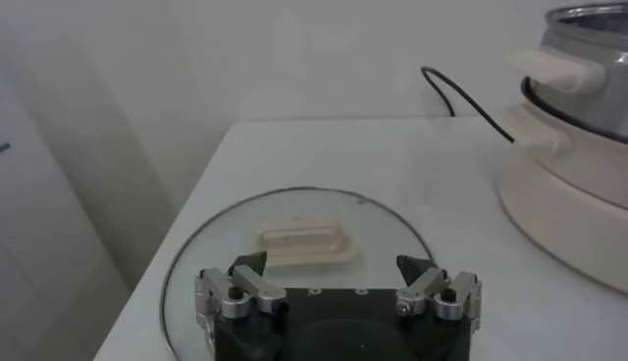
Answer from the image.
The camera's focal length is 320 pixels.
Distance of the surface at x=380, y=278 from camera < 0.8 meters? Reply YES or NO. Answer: YES
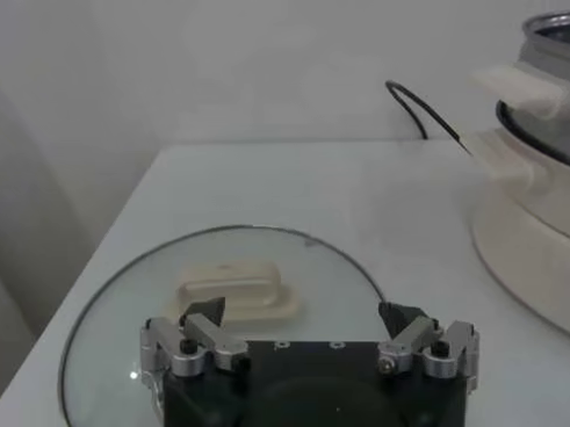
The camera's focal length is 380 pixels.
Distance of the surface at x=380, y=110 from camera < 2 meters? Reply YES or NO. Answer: YES
